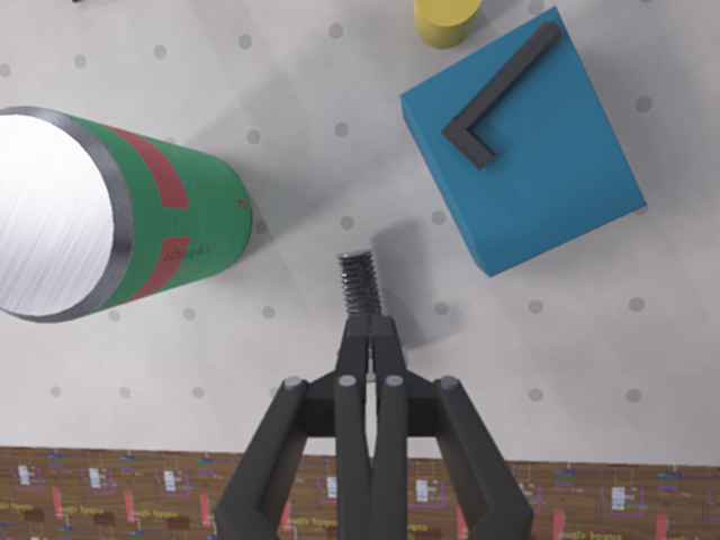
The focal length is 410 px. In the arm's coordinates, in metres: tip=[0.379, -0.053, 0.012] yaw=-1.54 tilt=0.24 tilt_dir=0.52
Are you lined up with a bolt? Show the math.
Bolt: pixel (362, 294)
Spot straight below the gripper: (385, 294)
Error right in the image: about -0.010 m
Error up in the image: about 0.005 m
Image right, in the arm's axes = (cos(yaw), sin(yaw)) = (cos(-1.54), sin(-1.54)) = (0.031, -1.000)
Image up, in the arm's axes = (-sin(yaw), cos(yaw)) = (1.000, 0.031)
Move = error right * image right + error up * image up = -0.010 * (0.031, -1.000) + 0.005 * (1.000, 0.031) = (0.005, 0.010) m
Goal = tip + move = (0.379, -0.053) + (0.005, 0.010) = (0.384, -0.043) m
Distance to move = sqrt(0.005^2 + 0.010^2) = 0.011 m
Lined up (within 0.02 m)? 0.011 < 0.02, so yes
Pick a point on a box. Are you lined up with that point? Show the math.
Box: pixel (534, 146)
Spot straight below the gripper: (385, 294)
Error right in the image: about 0.065 m
Error up in the image: about 0.073 m
Image right, in the arm's axes = (cos(yaw), sin(yaw)) = (cos(-1.54), sin(-1.54)) = (0.031, -1.000)
Image up, in the arm's axes = (-sin(yaw), cos(yaw)) = (1.000, 0.031)
Move = error right * image right + error up * image up = 0.065 * (0.031, -1.000) + 0.073 * (1.000, 0.031) = (0.075, -0.063) m
Goal = tip + move = (0.379, -0.053) + (0.075, -0.063) = (0.454, -0.116) m
Distance to move = sqrt(0.075^2 + (-0.063)^2) = 0.098 m
Lined up (within 0.02 m)? 0.098 >= 0.02, so no
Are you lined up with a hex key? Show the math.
Hex key: pixel (496, 93)
Spot straight below the gripper: (385, 294)
Error right in the image: about 0.048 m
Error up in the image: about 0.093 m
Image right, in the arm's axes = (cos(yaw), sin(yaw)) = (cos(-1.54), sin(-1.54)) = (0.031, -1.000)
Image up, in the arm's axes = (-sin(yaw), cos(yaw)) = (1.000, 0.031)
Move = error right * image right + error up * image up = 0.048 * (0.031, -1.000) + 0.093 * (1.000, 0.031) = (0.094, -0.045) m
Goal = tip + move = (0.379, -0.053) + (0.094, -0.045) = (0.473, -0.098) m
Distance to move = sqrt(0.094^2 + (-0.045)^2) = 0.104 m
Lined up (within 0.02 m)? 0.104 >= 0.02, so no
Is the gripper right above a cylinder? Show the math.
Cylinder: pixel (444, 21)
Spot straight below the gripper: (385, 294)
Error right in the image: about 0.029 m
Error up in the image: about 0.131 m
Image right, in the arm's axes = (cos(yaw), sin(yaw)) = (cos(-1.54), sin(-1.54)) = (0.031, -1.000)
Image up, in the arm's axes = (-sin(yaw), cos(yaw)) = (1.000, 0.031)
Move = error right * image right + error up * image up = 0.029 * (0.031, -1.000) + 0.131 * (1.000, 0.031) = (0.132, -0.025) m
Goal = tip + move = (0.379, -0.053) + (0.132, -0.025) = (0.511, -0.078) m
Distance to move = sqrt(0.132^2 + (-0.025)^2) = 0.134 m
Lined up (within 0.02 m)? 0.134 >= 0.02, so no
